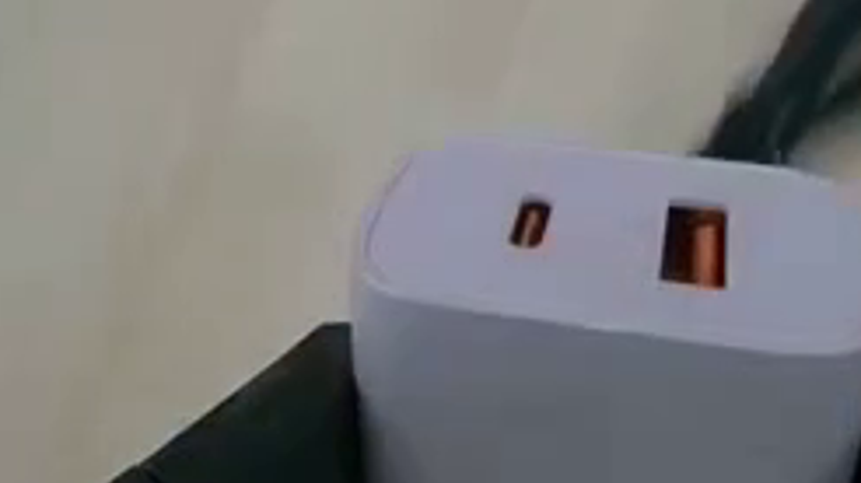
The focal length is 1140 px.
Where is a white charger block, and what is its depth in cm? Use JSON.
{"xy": [610, 407], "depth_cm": 8.5}
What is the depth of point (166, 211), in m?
0.22
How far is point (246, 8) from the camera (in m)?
0.23
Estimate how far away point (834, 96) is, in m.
0.20
